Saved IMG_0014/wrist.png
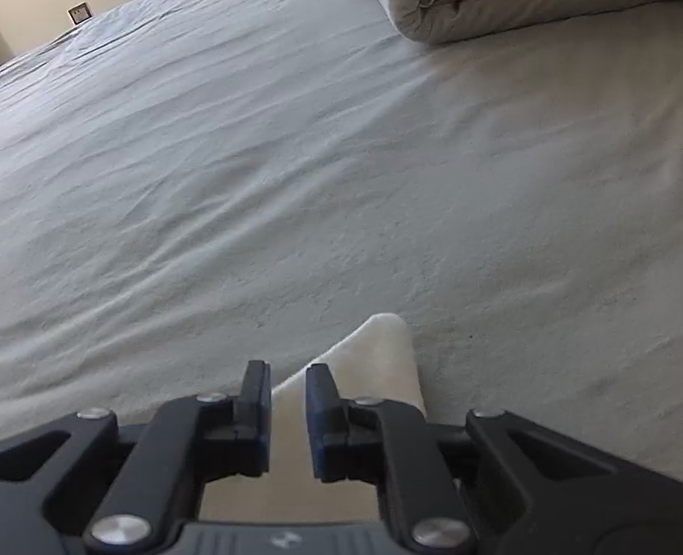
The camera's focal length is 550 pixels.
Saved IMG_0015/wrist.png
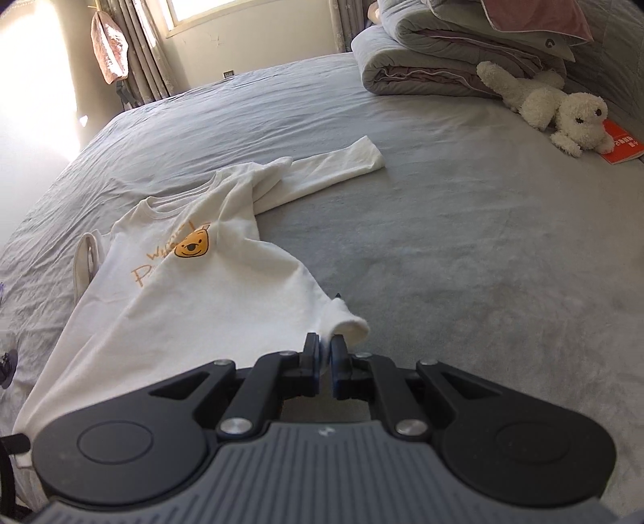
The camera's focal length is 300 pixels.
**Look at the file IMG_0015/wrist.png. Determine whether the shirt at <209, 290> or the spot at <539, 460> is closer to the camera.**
spot at <539, 460>

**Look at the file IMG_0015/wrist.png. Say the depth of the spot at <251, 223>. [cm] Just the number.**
34.1

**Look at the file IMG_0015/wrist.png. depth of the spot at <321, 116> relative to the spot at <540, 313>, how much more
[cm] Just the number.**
37.8

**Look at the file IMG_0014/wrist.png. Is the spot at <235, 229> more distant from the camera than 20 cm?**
yes

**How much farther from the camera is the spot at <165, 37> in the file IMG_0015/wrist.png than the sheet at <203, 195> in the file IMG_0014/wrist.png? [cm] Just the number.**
126.3

